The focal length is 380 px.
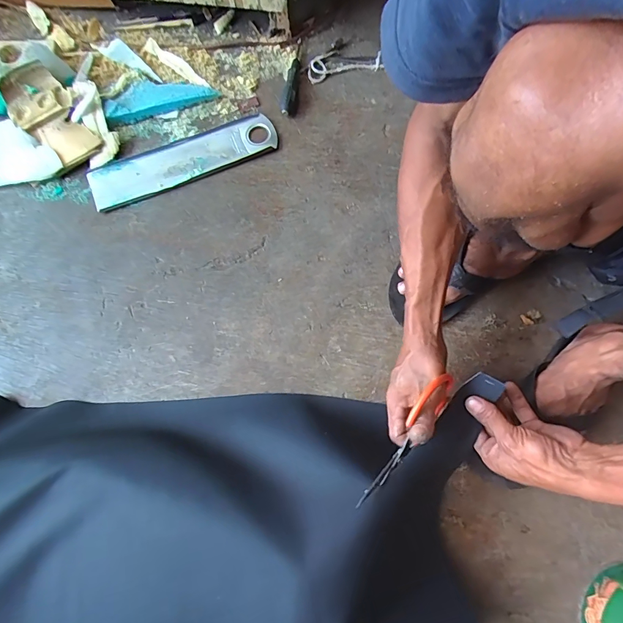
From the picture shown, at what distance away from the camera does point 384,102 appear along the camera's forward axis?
0.639 meters

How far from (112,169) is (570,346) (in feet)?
2.398

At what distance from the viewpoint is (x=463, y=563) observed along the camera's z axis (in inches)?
19.20

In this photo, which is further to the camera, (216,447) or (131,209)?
(131,209)

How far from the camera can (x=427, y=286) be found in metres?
0.423

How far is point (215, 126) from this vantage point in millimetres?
623

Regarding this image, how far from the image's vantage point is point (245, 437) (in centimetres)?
48.0

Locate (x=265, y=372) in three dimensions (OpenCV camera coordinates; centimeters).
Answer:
(-6.6, 8.8, 54.1)

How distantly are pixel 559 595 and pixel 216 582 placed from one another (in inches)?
17.28

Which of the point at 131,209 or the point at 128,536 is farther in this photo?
the point at 131,209

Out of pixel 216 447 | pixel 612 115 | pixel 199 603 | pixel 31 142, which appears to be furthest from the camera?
pixel 31 142

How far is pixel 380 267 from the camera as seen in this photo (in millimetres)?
573

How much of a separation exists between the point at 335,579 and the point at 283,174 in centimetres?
54.3

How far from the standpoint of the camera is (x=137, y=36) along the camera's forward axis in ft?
2.161

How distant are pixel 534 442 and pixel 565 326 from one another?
0.186 meters

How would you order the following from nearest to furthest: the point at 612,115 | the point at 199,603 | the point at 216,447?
the point at 612,115, the point at 199,603, the point at 216,447

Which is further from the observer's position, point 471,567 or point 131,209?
point 131,209

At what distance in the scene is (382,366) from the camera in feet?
1.785

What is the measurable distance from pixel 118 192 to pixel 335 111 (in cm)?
37.4

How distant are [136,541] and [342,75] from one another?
2.406 ft

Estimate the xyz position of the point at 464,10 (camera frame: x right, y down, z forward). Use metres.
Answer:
(0.086, -0.169, 0.211)

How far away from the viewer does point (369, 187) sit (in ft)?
1.976

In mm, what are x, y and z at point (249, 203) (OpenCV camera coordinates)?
(-98, -171, 594)
